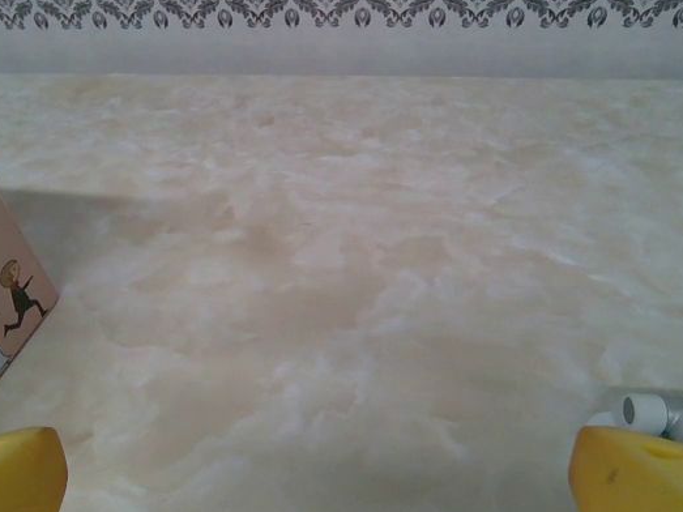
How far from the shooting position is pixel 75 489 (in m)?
0.182

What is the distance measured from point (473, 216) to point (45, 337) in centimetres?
23.1

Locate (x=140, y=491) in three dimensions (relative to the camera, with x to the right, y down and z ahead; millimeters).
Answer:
(-73, 86, 182)

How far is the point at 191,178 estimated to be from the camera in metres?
0.332

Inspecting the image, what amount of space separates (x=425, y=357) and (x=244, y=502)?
3.68 inches

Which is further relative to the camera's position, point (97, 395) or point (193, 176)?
point (193, 176)

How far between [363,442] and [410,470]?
0.066ft

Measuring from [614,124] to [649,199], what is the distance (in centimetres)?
8.7

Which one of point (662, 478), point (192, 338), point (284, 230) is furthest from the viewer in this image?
point (284, 230)

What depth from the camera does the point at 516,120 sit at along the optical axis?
370 mm

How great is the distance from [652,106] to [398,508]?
34.9 centimetres

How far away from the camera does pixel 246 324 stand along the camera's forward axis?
23.9cm

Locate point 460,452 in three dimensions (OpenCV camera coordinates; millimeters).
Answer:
(44, 73, 191)

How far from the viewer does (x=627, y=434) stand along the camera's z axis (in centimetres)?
8.7

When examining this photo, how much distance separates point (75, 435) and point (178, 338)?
58 mm

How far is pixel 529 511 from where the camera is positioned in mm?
175

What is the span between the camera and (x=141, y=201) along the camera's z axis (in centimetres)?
31.4

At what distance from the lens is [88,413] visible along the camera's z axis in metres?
0.206

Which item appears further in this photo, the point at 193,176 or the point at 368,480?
the point at 193,176

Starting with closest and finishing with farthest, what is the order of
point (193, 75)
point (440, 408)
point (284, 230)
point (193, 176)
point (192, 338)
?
point (440, 408)
point (192, 338)
point (284, 230)
point (193, 176)
point (193, 75)

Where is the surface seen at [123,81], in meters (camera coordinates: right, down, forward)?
(-0.196, -0.157, 0.452)

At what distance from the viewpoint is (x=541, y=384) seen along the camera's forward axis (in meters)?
0.212

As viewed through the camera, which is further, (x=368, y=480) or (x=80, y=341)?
(x=80, y=341)
